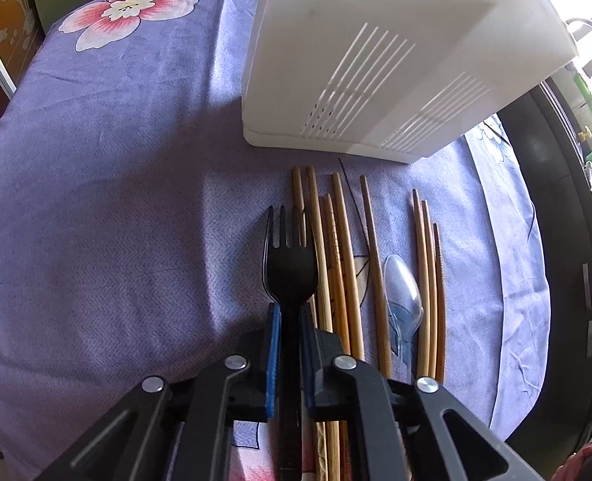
### The spot at pixel (x=86, y=256) vs the spot at pixel (x=466, y=378): is the first one farther from the camera?
No

### The spot at pixel (x=336, y=103) vs the spot at pixel (x=287, y=148): is the first one farther from the camera?
No

### The spot at pixel (x=227, y=364) vs the black fork at (x=288, y=266): is the first one farther from the camera?
No

### The spot at pixel (x=205, y=98) vs the spot at pixel (x=205, y=382): is the first one farther from the camera?
Yes

